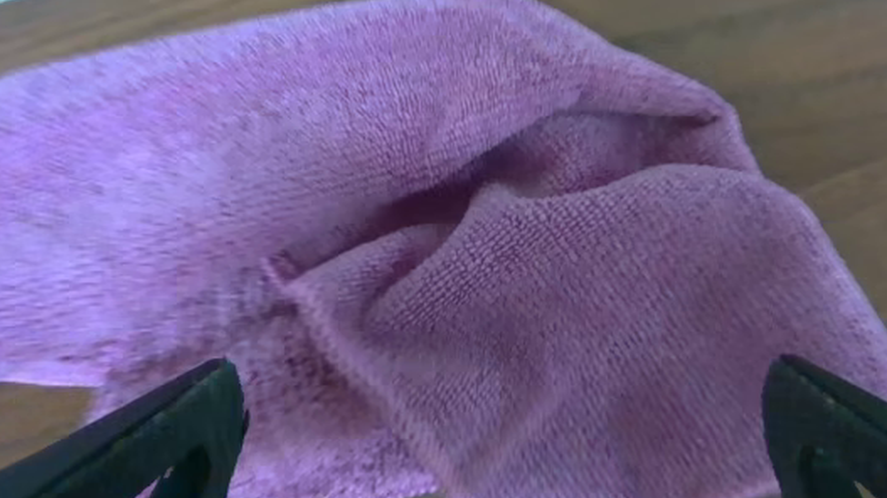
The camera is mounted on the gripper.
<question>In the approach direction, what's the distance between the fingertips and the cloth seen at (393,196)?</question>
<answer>5.5 cm forward.</answer>
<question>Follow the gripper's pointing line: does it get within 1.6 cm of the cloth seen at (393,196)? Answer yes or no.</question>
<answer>No</answer>
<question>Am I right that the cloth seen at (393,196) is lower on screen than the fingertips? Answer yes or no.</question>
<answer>No.</answer>
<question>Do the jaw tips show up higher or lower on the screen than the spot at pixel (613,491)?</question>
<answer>Higher.</answer>
